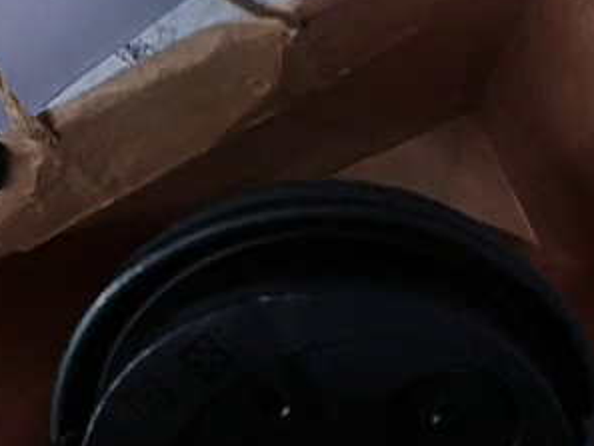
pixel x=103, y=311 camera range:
9.5 cm
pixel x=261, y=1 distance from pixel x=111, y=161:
52.2 cm
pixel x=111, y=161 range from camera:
19.4 cm
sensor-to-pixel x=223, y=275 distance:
9.0 cm
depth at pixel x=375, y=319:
8.3 cm
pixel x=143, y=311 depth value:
9.4 cm
